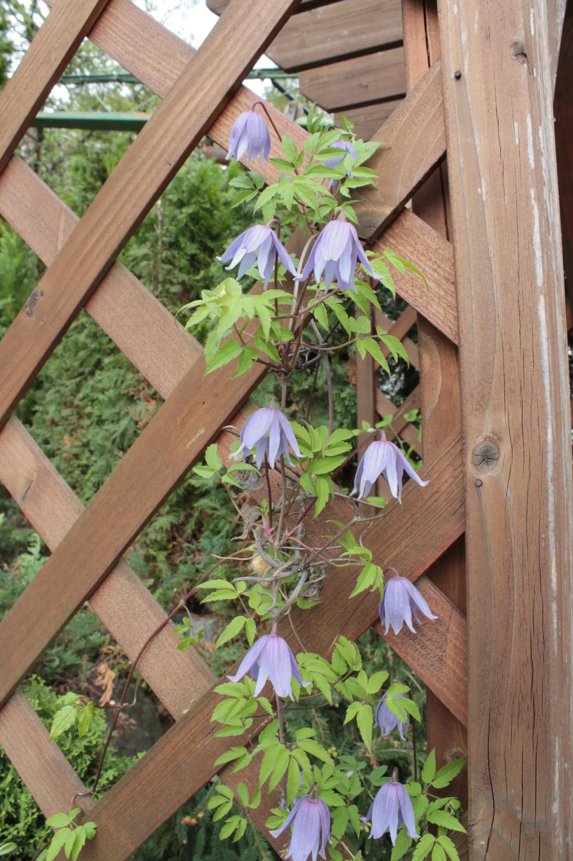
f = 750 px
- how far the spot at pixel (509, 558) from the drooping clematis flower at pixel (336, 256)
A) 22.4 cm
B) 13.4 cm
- A)
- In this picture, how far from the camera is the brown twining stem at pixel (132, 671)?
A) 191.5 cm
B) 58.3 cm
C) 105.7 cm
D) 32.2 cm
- B)
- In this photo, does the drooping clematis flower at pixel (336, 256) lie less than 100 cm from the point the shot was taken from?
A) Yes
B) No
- A)
